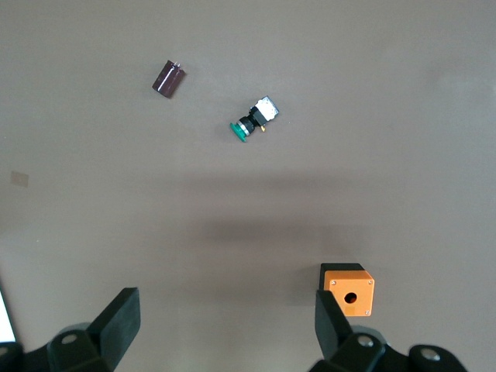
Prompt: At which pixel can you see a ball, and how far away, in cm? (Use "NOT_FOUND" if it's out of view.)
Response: NOT_FOUND

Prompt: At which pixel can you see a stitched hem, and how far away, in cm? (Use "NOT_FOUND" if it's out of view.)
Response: NOT_FOUND

Prompt: Check whether the width of the dark maroon cylinder is under 5 centimetres. (Use "NOT_FOUND" if it's out of view.)
Response: Yes.

Prompt: please estimate depth for the green-capped button
(Use "NOT_FOUND" if it's out of view.)
Response: 49.2 centimetres.

